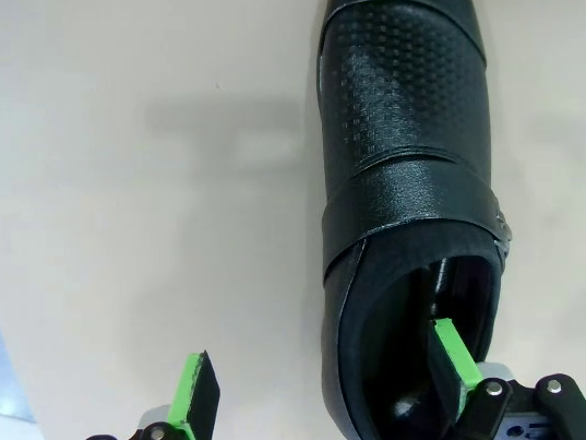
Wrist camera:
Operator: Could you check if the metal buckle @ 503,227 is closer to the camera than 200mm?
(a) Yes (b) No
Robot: (a)
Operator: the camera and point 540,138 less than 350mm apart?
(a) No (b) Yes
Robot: (b)
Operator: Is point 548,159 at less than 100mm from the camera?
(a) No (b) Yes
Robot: (a)
